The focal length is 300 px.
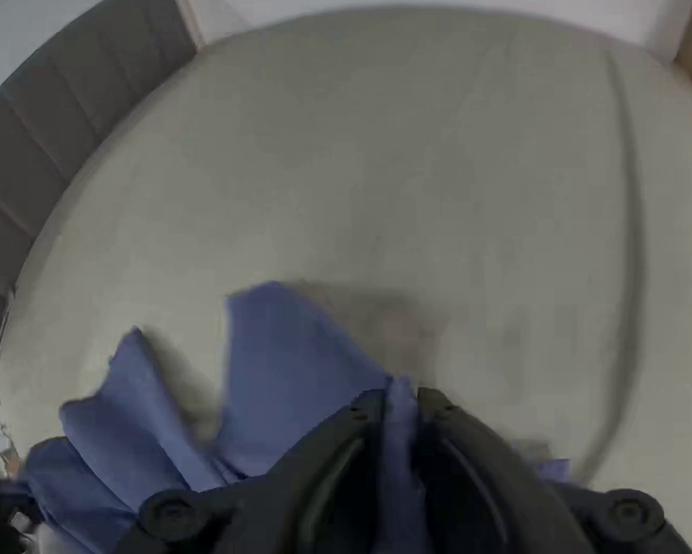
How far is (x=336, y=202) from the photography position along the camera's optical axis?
10.05 inches

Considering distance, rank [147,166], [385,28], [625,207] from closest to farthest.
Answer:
1. [625,207]
2. [147,166]
3. [385,28]

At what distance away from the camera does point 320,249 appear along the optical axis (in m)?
0.24

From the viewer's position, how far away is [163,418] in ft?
0.62

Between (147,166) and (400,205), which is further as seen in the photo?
(147,166)

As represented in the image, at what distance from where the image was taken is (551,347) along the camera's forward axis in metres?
0.16

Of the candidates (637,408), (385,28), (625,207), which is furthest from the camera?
(385,28)

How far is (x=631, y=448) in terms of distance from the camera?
11.0cm

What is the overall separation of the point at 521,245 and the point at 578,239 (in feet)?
0.17

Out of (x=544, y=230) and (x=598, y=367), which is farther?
(x=544, y=230)

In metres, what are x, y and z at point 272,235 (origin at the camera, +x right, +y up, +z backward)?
(-0.064, 0.035, -0.256)

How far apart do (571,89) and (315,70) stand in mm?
382

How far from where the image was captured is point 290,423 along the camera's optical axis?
0.560 ft

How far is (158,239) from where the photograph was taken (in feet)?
0.99

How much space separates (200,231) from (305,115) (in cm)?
18.6

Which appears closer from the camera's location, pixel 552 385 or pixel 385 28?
pixel 552 385

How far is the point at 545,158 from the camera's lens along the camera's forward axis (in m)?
0.23

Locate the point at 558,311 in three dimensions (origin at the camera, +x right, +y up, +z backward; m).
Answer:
(0.141, -0.025, -0.166)

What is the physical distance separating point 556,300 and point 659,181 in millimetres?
211

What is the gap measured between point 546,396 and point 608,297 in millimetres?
89

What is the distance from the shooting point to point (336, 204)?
254 mm

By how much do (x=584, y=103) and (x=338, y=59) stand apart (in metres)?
0.38

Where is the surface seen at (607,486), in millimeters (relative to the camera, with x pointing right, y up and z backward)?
(152, -135, -106)
